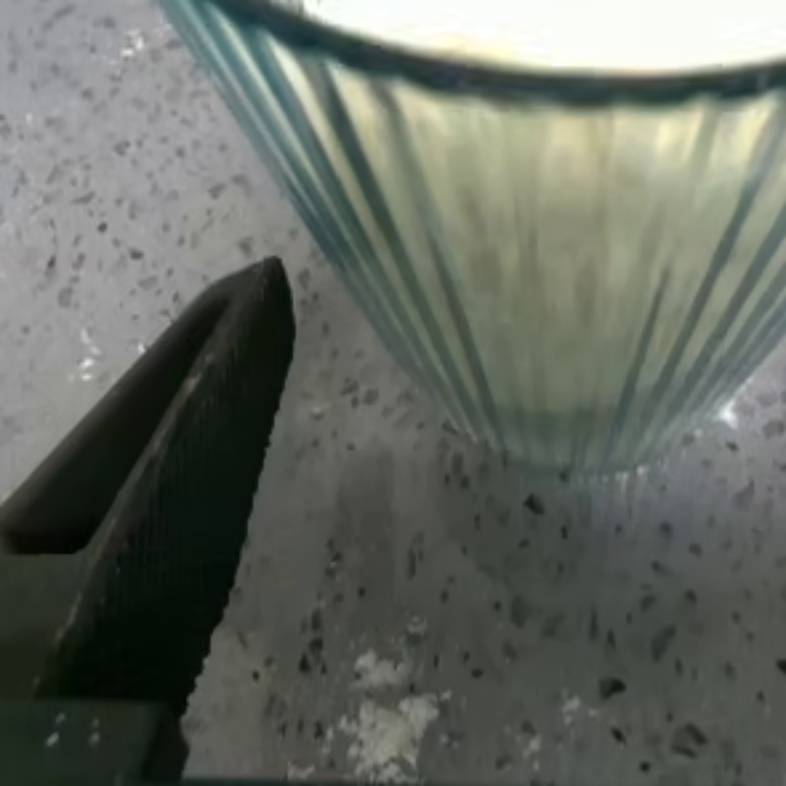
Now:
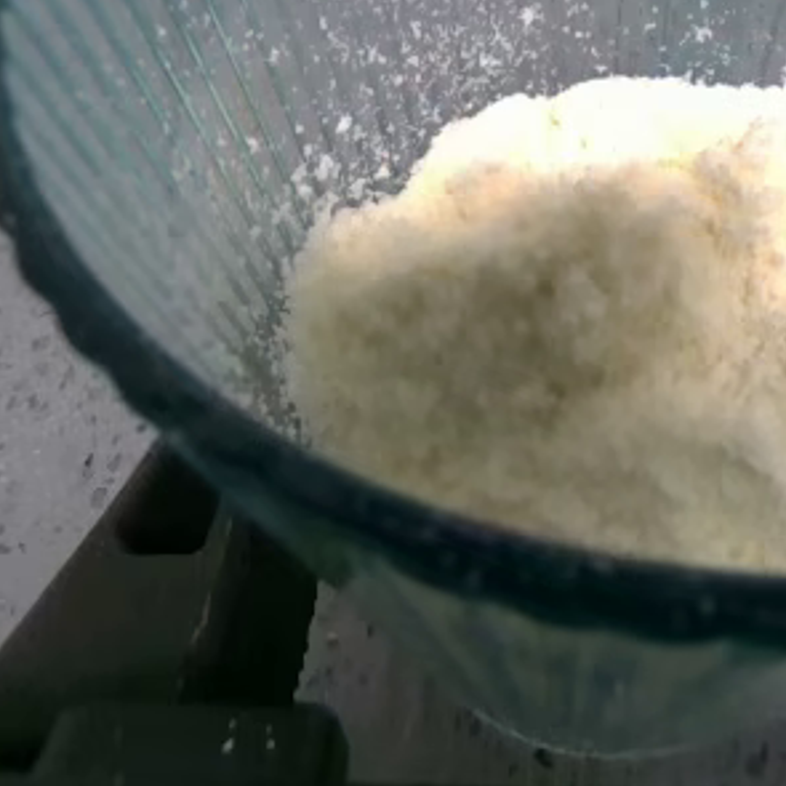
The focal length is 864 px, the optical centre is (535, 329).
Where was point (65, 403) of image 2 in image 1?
[19, 209]
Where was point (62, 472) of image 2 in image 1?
[25, 275]
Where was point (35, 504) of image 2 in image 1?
[1, 307]
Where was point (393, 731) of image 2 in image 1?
[382, 493]
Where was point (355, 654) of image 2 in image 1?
[340, 425]
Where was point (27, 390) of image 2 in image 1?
out of view
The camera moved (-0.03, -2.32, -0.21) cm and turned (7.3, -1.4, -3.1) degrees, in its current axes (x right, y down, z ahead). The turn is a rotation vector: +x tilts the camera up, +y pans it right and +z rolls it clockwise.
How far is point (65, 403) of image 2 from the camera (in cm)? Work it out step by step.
Match in image 1: (19, 209)
Lens distortion: small
Without the rotation = (19, 209) rotated by (-7.3, 1.4, 3.1) degrees = (57, 294)
Parallax in y = 294 − 403 = -109 px
Pixels from centre = 294 − 329 = -35 px
Depth = (focal length × move down − pixels from centre × move ahead) ÷ parallax = (864 × (-2.32) − (-35) × (-0.21)) ÷ (-109) = (-2004.48 − 7.35) ÷ (-109) = -2011.83 ÷ (-109) = 18.5 cm
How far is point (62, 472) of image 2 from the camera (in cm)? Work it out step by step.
Match in image 1: (25, 275)
Lens distortion: small
Without the rotation = (25, 275) rotated by (-7.3, 1.4, 3.1) degrees = (55, 359)
Parallax in y = 359 − 472 = -113 px
Pixels from centre = 359 − 329 = 30 px
Depth = (focal length × move down − pixels from centre × move ahead) ÷ parallax = (864 × (-2.32) − 30 × (-0.21)) ÷ (-113) = (-2004.48 − (-6.3)) ÷ (-113) = -1998.18 ÷ (-113) = 17.7 cm
